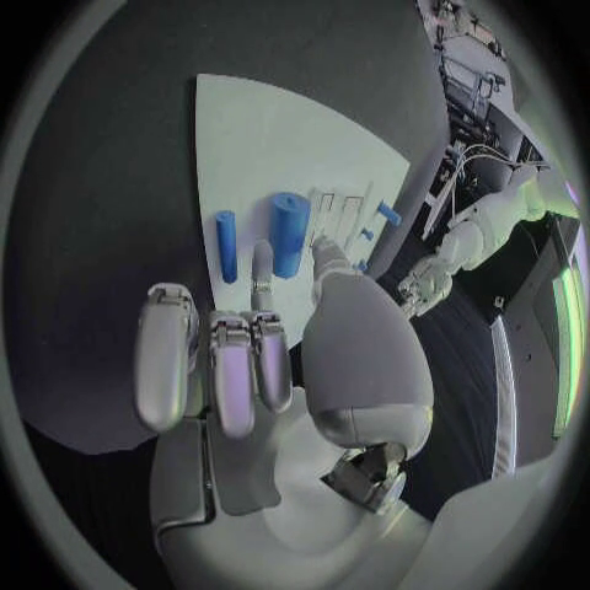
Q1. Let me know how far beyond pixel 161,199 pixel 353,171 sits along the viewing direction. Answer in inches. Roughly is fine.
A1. approximately 4in

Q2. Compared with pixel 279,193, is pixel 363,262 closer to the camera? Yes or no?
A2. no

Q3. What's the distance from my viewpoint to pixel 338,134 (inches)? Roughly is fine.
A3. approximately 5in

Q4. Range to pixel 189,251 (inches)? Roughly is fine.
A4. approximately 5in

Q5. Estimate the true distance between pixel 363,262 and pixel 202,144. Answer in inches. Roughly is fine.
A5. approximately 14in

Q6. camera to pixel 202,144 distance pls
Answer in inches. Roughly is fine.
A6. approximately 3in

